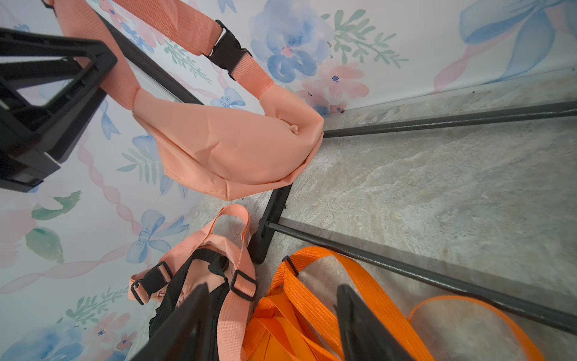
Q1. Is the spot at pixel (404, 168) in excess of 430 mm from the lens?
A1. no

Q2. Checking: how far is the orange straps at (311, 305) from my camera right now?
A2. 247 mm

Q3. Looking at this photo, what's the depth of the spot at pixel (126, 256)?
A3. 552 mm

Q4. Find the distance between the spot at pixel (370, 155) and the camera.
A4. 327 mm

